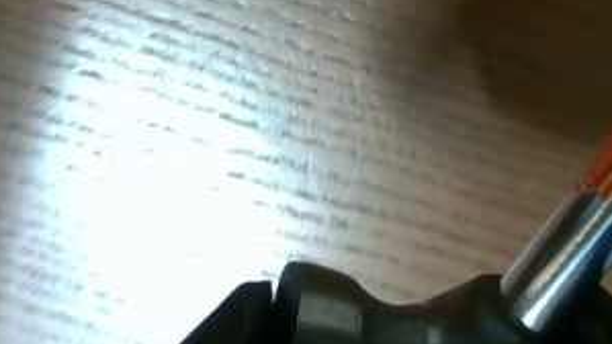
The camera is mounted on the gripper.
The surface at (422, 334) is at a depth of 9 centimetres.
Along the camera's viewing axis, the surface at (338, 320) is 9 centimetres out.
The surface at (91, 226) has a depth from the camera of 15 centimetres.
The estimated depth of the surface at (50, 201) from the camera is 15 centimetres.
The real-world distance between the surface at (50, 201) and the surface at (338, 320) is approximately 8 centimetres.
